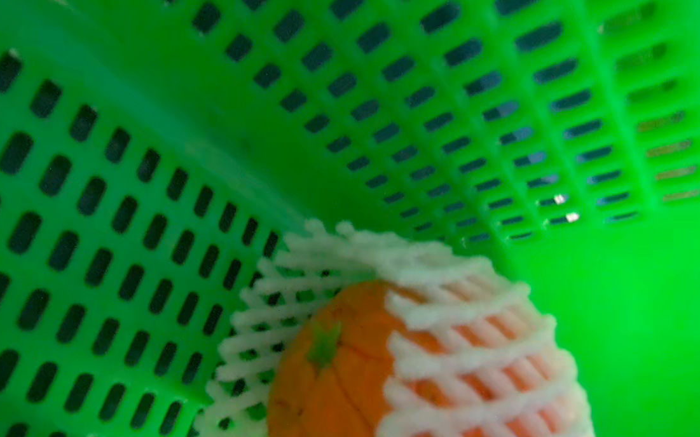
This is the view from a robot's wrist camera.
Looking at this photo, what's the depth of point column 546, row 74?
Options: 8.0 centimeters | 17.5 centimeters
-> 8.0 centimeters
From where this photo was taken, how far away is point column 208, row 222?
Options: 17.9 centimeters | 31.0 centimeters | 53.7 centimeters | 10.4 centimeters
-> 10.4 centimeters
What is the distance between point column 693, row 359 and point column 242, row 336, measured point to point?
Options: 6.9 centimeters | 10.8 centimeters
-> 10.8 centimeters
